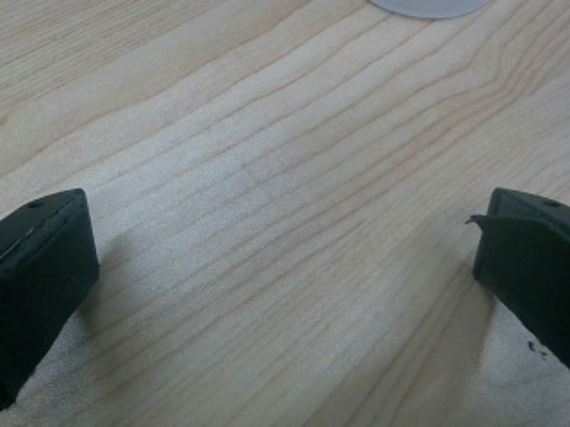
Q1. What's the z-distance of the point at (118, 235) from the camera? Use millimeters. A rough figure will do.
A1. Depth: 98 mm.

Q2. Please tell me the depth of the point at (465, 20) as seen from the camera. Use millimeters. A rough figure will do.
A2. It's about 133 mm away.

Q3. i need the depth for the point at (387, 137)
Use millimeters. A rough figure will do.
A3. 114 mm from the camera.

